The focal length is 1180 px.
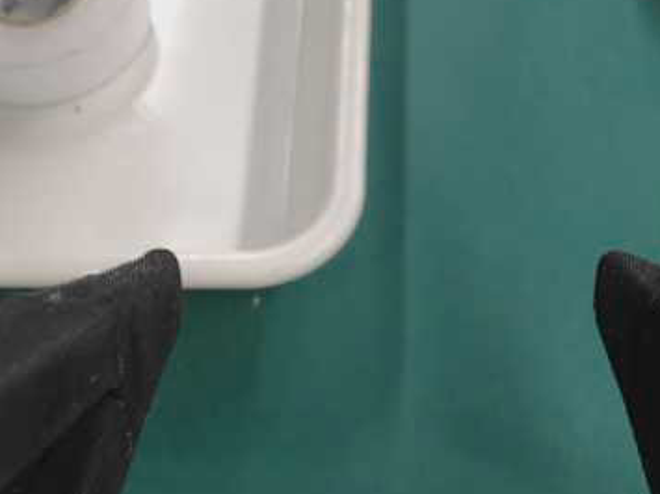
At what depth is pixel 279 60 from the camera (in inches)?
16.61

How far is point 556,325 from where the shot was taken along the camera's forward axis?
0.36 metres

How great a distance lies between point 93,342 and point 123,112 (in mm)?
291

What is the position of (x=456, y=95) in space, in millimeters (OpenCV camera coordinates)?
(44, -53, 409)

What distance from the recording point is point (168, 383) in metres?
0.36

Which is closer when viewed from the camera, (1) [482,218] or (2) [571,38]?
(1) [482,218]

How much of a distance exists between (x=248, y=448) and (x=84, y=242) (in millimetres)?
91

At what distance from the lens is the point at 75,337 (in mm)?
125

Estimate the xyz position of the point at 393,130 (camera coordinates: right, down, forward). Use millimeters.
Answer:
(22, -40, 402)

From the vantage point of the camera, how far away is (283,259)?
0.33 metres

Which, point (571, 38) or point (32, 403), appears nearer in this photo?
point (32, 403)

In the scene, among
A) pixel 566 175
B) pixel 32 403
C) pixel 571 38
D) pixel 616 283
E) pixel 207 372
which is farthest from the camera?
pixel 571 38

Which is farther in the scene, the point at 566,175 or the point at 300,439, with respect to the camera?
the point at 566,175

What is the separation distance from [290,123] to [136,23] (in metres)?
0.07

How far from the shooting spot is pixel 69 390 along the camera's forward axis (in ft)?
0.41

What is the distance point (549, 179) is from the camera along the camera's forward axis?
38.8 centimetres

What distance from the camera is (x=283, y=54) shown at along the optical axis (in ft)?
1.39

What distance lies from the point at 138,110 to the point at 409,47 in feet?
0.32

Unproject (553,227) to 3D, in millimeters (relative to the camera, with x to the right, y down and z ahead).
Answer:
(72, -6, 378)

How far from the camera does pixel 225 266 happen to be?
1.079ft

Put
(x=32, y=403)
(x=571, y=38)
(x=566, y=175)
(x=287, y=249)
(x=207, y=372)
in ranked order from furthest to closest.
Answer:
(x=571, y=38) → (x=566, y=175) → (x=207, y=372) → (x=287, y=249) → (x=32, y=403)

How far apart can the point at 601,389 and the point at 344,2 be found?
14.7cm
